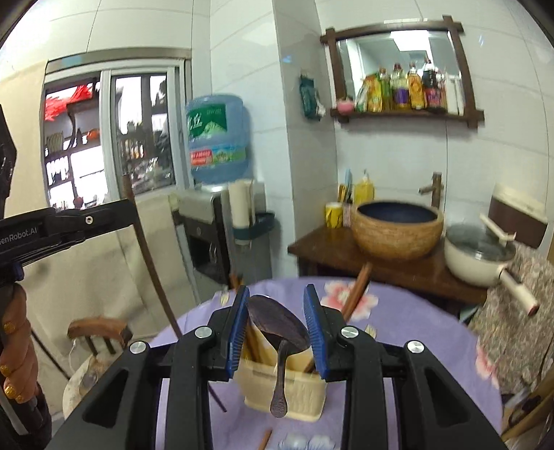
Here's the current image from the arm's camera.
How far is the spot at x=134, y=252 from where the picture was taken in cm? Tell me briefly.
Answer: Roughly 89 cm.
Which is closer to where the photo was taken from, the spot at x=326, y=309 or the spot at x=289, y=83? Answer in a sentence.
Answer: Pretty sure it's the spot at x=326, y=309.
Estimate how far from the lens the spot at x=280, y=108 is. Answer in cm. Tell me briefly.
Answer: 82 cm.
